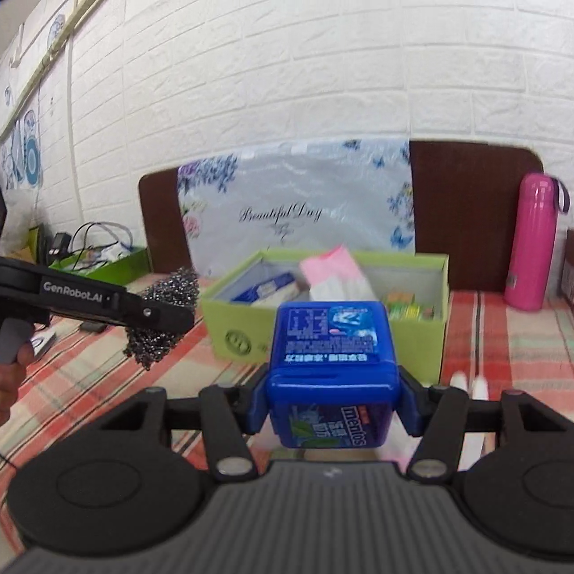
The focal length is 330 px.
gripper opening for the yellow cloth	Yellow cloth not visible.
the blue mint box_width	2 in.
range to the green box @ (413, 345)	12 in.
